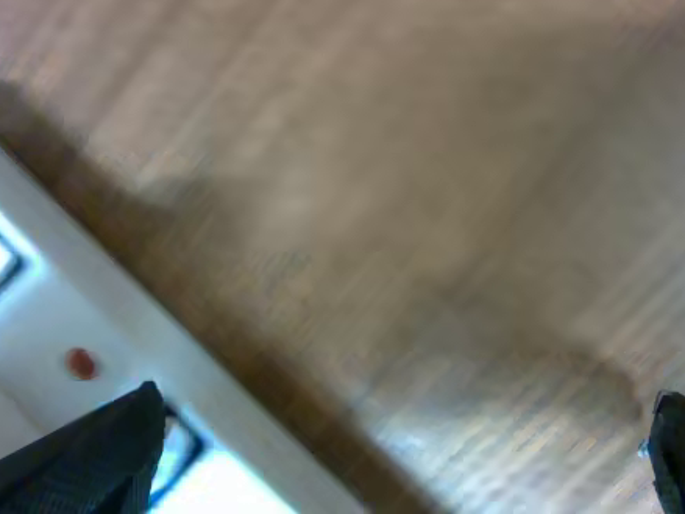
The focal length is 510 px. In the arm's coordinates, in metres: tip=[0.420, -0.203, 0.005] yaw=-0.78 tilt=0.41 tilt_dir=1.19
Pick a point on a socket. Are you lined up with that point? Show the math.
Socket: pixel (8, 341)
Spot straight below the gripper: (420, 387)
Error right in the image ≈ -0.083 m
Error up in the image ≈ 0.011 m
Image right, in the arm's axes = (cos(yaw), sin(yaw)) = (cos(-0.78), sin(-0.78)) = (0.711, -0.703)
Image up, in the arm's axes = (-sin(yaw), cos(yaw)) = (0.703, 0.711)
Move = error right × image right + error up × image up = -0.083 × (0.711, -0.703) + 0.011 × (0.703, 0.711) = (-0.051, 0.066) m
Target = tip + move = (0.420, -0.203) + (-0.051, 0.066) = (0.369, -0.137) m
Length of the move = √((-0.051)² + 0.066²) = 0.083 m
Lined up (within 0.02 m)? 0.083 ≥ 0.02, so no
